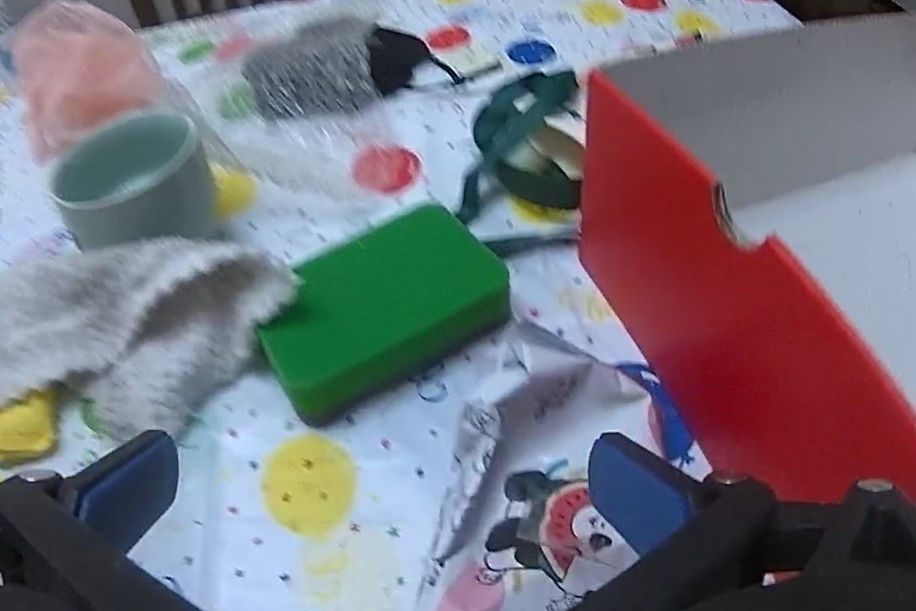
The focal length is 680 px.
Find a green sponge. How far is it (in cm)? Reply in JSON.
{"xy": [383, 304], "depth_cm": 28.0}
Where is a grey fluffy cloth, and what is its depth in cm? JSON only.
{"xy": [153, 324], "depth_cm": 29.2}
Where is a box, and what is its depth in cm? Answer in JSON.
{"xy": [855, 239], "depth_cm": 30.0}
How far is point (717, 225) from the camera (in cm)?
19.5
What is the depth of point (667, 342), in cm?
25.0
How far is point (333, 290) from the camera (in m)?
0.288
